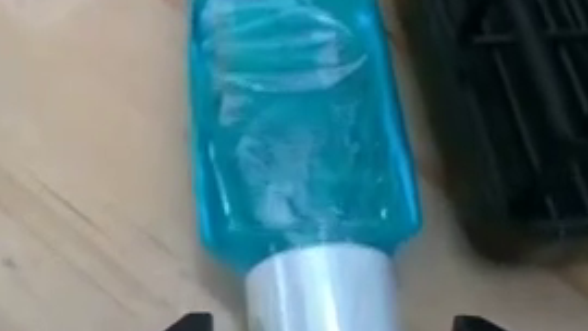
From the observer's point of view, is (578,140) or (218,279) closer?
(578,140)

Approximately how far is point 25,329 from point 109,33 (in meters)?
0.063

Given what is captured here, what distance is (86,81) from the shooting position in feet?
0.454

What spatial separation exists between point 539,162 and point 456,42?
29 mm

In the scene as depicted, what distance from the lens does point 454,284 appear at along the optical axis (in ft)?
0.408

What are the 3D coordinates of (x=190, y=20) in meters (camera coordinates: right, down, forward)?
(-0.020, -0.027, 0.135)

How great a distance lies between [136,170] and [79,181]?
0.010 meters

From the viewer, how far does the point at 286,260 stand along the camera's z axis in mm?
104

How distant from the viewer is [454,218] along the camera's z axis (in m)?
0.131

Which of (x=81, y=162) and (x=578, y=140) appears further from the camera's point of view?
(x=81, y=162)

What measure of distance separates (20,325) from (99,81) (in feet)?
0.165

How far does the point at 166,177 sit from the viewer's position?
0.129 m

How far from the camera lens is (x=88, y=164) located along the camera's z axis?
129 mm

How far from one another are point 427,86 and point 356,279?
0.054m

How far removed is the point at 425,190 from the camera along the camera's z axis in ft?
0.437

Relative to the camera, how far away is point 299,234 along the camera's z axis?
10.7cm

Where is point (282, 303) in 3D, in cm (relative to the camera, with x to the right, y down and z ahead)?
(-0.2, 2.0, 10.1)

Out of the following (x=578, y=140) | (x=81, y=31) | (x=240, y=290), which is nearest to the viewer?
(x=578, y=140)

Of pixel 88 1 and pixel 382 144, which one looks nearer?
pixel 382 144

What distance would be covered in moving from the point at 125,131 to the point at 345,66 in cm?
4.3

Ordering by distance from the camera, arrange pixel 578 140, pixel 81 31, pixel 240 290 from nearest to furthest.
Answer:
pixel 578 140 < pixel 240 290 < pixel 81 31

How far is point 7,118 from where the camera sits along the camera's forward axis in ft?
0.434

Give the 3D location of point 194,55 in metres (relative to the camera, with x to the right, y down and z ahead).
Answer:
(-0.018, -0.020, 0.129)
